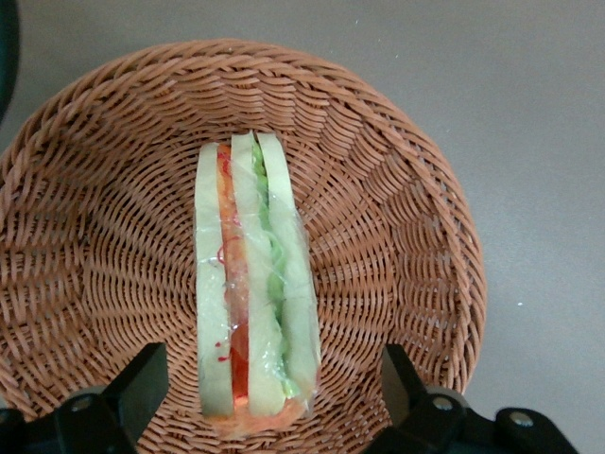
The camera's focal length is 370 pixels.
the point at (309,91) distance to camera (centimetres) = 19.1
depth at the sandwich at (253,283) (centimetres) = 15.3
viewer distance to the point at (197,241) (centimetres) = 17.0
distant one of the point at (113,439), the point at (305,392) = point at (305,392)
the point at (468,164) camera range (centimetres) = 24.6
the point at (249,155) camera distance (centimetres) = 20.1
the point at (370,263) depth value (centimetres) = 24.0
